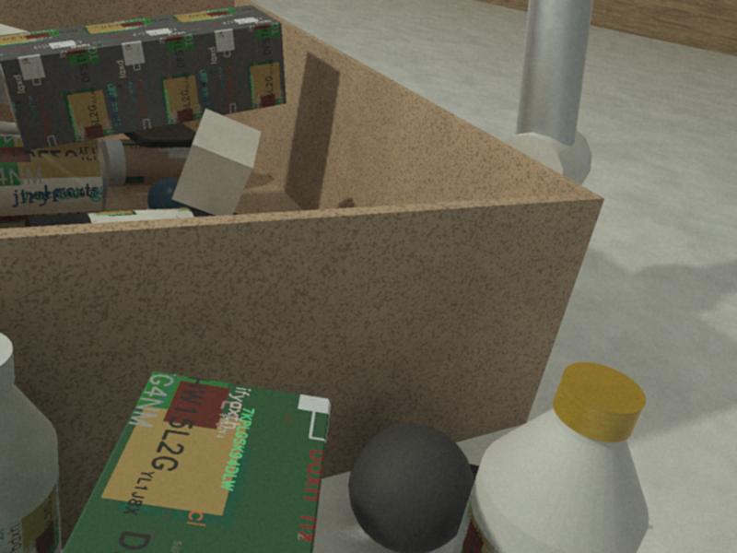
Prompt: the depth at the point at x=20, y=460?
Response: Maybe 256mm.

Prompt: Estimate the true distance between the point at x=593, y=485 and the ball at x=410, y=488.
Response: Somewhere around 115mm.

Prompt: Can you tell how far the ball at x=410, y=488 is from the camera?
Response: 352mm, roughly.

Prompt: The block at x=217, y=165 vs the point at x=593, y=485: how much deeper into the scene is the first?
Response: 283mm farther.

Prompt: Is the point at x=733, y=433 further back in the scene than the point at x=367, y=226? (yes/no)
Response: yes

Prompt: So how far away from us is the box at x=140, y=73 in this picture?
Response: It's roughly 574mm from the lens.

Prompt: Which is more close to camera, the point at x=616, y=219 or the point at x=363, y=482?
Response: The point at x=363, y=482, by the look of it.

